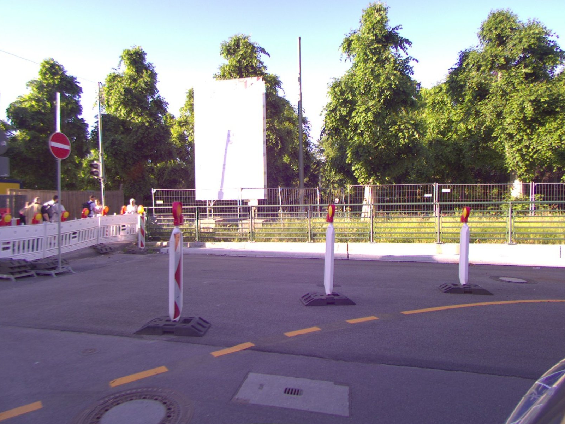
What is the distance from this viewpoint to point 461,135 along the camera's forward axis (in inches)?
951

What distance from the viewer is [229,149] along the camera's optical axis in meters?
14.5

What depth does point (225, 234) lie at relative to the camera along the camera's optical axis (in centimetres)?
1267

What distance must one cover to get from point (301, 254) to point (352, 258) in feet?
5.24

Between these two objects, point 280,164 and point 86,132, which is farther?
point 280,164

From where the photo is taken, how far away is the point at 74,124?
2257 centimetres

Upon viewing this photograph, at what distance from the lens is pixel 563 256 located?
1023 cm

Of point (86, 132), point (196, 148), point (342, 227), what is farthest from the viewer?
point (86, 132)

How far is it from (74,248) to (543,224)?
14.9 metres

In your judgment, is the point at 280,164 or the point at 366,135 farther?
the point at 280,164

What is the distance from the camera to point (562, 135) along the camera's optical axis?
14787 millimetres

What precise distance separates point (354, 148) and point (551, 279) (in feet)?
34.6

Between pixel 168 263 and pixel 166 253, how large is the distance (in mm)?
2005

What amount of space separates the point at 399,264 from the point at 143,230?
30.1 ft

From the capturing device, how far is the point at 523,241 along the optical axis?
35.2 feet

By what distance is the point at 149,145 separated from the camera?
19708 millimetres

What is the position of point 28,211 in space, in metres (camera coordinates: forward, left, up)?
(10.90, 8.18, 0.02)

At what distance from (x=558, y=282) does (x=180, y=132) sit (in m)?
24.3

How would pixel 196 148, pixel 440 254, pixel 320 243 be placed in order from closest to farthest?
1. pixel 440 254
2. pixel 320 243
3. pixel 196 148

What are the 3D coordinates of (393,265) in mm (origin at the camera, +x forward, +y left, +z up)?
(9395, -2909, -1341)

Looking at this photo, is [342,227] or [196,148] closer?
[342,227]

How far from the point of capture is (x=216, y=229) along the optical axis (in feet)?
42.0

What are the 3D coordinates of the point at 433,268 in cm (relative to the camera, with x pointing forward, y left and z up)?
(889, -374, -134)
